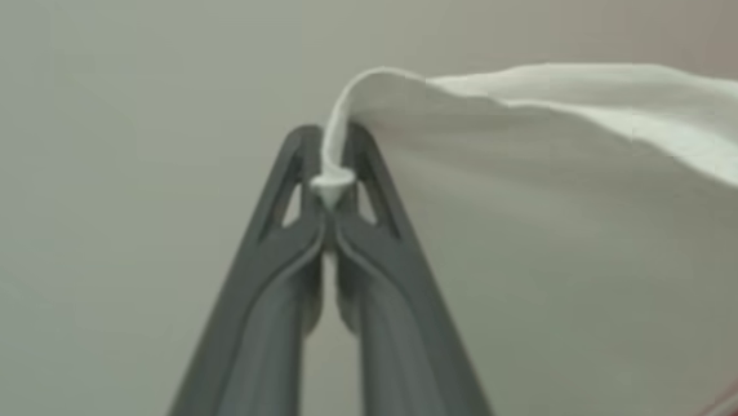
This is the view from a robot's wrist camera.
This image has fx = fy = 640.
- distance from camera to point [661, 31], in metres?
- Maybe 0.275 metres.
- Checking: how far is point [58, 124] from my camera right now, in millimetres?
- 323 millimetres or so.
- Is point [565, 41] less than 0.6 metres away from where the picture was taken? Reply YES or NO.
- YES.
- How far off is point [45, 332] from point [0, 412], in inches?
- The distance is about 2.9 inches.
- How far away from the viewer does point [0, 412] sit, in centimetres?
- The depth is 40.4 centimetres.
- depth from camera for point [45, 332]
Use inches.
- 14.9 inches, roughly.
